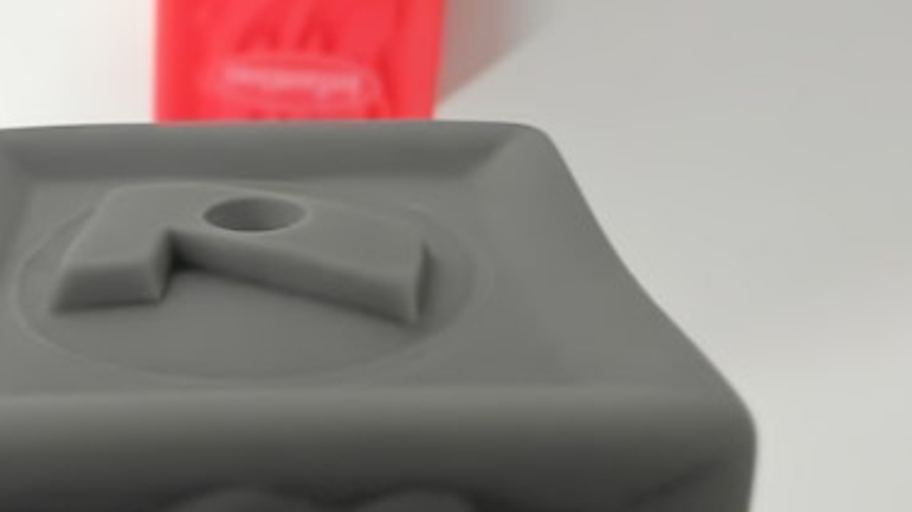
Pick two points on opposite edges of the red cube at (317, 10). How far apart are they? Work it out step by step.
Actual span ≈ 5.3 cm
Endpoints: (158, 7), (442, 14)
Span in the image = √((442 - 158)² + (14 - 7)²) = 284 px
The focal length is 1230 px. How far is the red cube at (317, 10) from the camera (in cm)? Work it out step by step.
Depth = focal length · actual span / span in the image = 1230 · 5.3 / 284 = 23.0 cm
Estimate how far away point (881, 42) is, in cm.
28.2
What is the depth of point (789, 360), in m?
0.31
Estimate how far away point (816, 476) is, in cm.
31.5
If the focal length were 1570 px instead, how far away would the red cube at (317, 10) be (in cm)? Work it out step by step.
Depth = focal length · actual span / span in the image = 1570 · 5.3 / 284 = 29.3 cm
